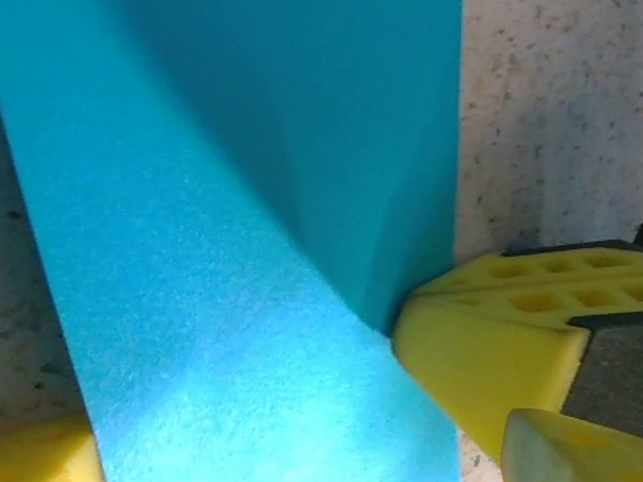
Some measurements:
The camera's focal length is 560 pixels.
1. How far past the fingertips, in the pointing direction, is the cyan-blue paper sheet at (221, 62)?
0.026 m
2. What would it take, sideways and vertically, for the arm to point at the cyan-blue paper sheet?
left 0.016 m and up 0.056 m
